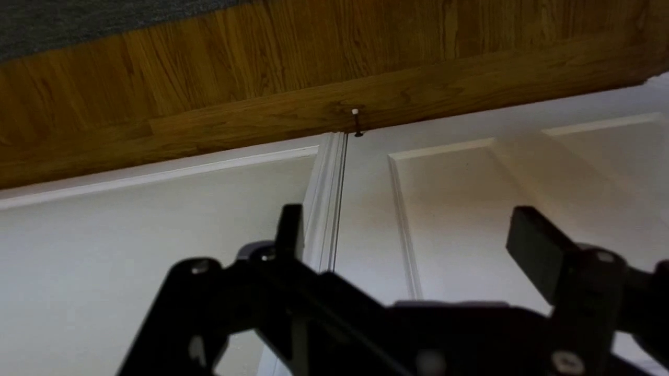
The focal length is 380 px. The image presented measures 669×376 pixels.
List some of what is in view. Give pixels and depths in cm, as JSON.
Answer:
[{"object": "small door stop", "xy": [357, 125], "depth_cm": 112.6}]

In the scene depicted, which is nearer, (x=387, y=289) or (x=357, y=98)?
(x=387, y=289)

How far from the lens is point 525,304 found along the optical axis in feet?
1.481

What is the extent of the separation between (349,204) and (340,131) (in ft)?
1.520

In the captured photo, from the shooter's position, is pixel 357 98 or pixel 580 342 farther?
pixel 357 98

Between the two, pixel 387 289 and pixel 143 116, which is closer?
pixel 387 289

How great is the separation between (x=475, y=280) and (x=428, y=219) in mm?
168

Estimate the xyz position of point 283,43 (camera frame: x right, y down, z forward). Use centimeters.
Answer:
(-14.7, -40.2, 105.5)

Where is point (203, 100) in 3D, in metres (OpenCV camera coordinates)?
(-0.400, -0.266, 1.144)

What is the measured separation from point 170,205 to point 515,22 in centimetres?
99.6

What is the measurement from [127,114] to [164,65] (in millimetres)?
210

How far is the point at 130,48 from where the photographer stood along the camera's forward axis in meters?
1.086

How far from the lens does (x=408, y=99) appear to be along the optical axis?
1102 millimetres

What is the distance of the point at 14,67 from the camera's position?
44.45 inches

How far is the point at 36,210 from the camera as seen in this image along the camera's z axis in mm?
1110

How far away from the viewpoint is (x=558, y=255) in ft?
0.418

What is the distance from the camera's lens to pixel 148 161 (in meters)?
1.251

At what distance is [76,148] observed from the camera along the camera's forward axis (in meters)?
1.248
